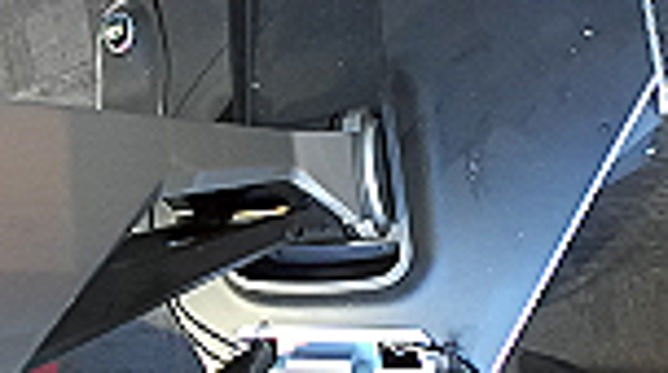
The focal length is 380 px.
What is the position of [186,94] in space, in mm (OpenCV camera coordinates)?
(-192, -120, 495)

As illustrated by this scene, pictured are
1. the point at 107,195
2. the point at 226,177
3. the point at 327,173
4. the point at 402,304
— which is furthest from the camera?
the point at 402,304

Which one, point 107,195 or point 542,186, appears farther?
point 542,186

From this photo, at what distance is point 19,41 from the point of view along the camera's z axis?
98.9 centimetres

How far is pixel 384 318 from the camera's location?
0.394 m

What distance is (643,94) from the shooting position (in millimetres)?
327

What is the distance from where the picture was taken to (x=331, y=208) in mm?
293

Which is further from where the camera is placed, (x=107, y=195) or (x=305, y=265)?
(x=305, y=265)

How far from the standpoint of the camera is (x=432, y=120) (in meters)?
0.385

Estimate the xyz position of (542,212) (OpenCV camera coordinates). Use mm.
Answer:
(189, 24, 350)

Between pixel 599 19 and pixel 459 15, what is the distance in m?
0.121

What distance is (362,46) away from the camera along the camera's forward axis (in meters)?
0.445

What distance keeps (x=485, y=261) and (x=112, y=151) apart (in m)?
0.332

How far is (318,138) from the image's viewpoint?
276mm

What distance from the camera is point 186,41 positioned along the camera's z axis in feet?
1.637

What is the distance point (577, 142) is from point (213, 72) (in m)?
0.409

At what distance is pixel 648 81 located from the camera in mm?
326

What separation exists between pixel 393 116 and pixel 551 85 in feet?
0.477

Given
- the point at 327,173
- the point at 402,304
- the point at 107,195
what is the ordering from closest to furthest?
the point at 107,195 < the point at 327,173 < the point at 402,304

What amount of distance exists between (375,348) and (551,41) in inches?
13.43

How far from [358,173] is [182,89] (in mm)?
304

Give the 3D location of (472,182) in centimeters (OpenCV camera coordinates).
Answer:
(13.3, -0.4, 37.0)

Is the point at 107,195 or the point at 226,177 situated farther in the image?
the point at 226,177
